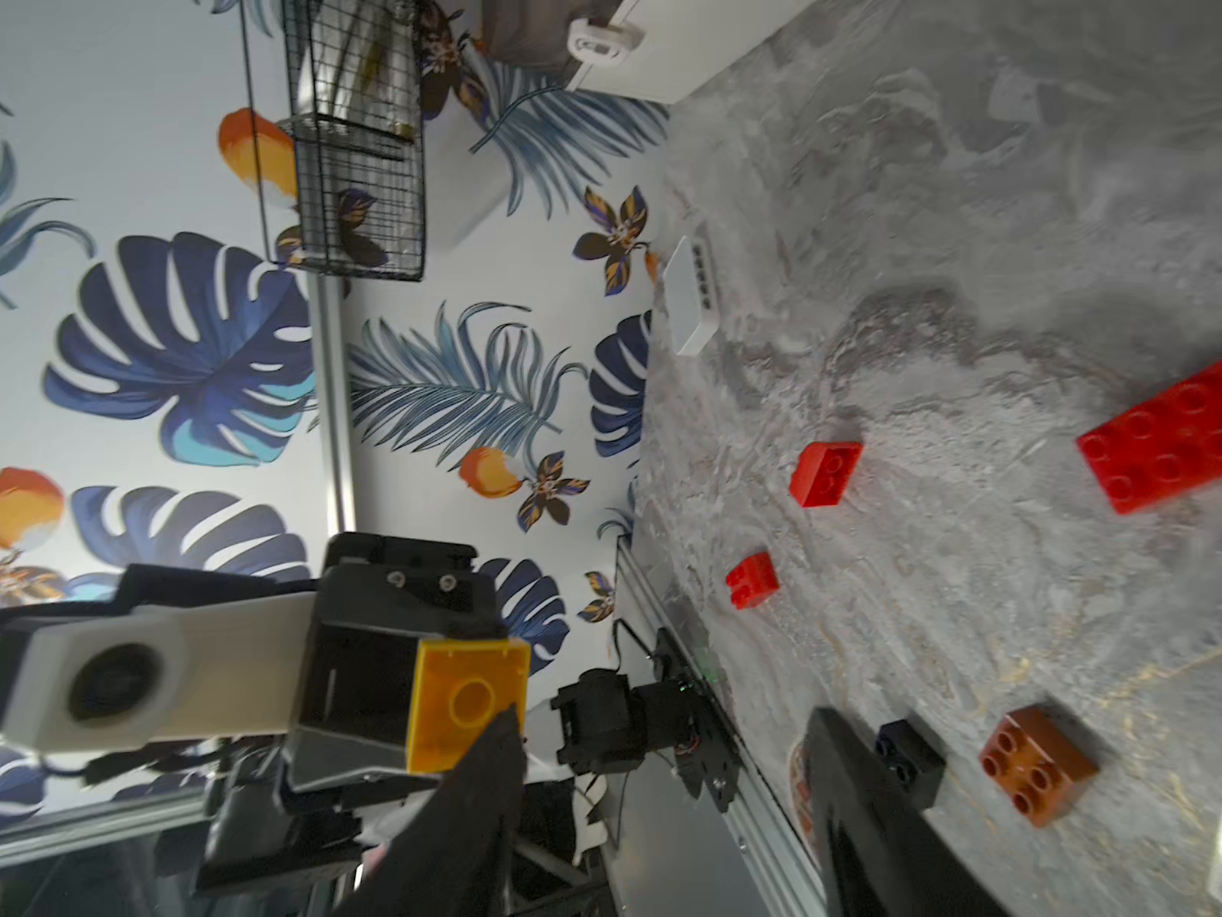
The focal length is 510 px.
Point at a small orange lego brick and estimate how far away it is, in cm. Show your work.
Location: (1035, 762)
Edge pixels: (1007, 793), (1063, 736)
Size in the image = sqrt((1063 - 1007)**2 + (793 - 736)**2) = 80 px
True size ~ 3.5 cm
Depth = focal length * true size / size in the image = 510 * 3.5 / 80 = 22.3 cm
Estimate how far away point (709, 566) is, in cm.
55.6
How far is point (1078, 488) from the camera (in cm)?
22.3
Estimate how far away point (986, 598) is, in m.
0.263
